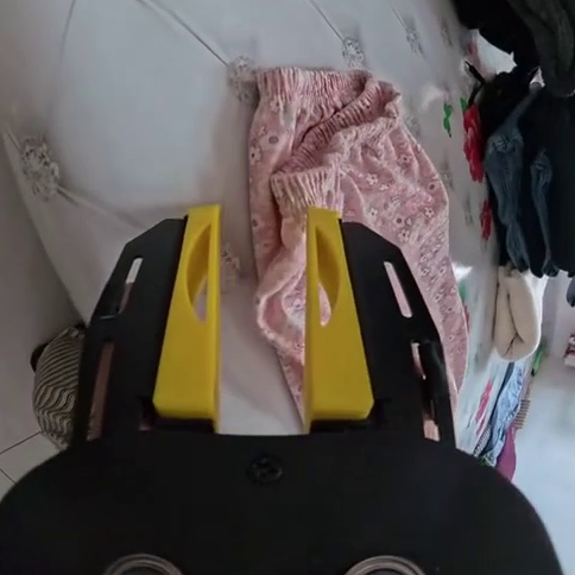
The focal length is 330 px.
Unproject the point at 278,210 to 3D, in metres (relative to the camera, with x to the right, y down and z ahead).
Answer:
(-0.006, -0.053, 0.227)

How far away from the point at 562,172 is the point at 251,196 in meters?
0.629

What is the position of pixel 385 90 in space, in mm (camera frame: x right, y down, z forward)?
(95, -179, 269)

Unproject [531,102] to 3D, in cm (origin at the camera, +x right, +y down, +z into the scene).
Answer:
(53.3, -35.7, 52.7)

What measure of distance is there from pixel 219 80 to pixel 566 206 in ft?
2.259

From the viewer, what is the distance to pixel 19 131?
145mm

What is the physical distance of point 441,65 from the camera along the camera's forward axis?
431 mm

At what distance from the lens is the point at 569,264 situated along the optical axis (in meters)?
0.575

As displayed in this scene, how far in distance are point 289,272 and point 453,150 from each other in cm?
44.0

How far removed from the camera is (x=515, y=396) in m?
1.370

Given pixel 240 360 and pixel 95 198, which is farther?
pixel 240 360

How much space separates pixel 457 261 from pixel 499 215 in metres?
0.252

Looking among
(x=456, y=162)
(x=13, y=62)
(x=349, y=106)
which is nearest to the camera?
(x=13, y=62)

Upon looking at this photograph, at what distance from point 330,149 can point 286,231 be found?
7.6 centimetres

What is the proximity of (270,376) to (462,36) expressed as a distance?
0.711m

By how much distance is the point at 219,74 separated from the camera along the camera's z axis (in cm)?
19.3

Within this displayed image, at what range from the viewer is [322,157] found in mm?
235

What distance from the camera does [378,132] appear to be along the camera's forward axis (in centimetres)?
26.2

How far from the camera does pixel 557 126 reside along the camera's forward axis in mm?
475

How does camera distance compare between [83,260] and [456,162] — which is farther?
[456,162]

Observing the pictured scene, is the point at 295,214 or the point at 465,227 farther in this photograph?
the point at 465,227

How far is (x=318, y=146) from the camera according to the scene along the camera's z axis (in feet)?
0.782

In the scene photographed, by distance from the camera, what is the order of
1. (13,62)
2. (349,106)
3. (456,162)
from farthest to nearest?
1. (456,162)
2. (349,106)
3. (13,62)
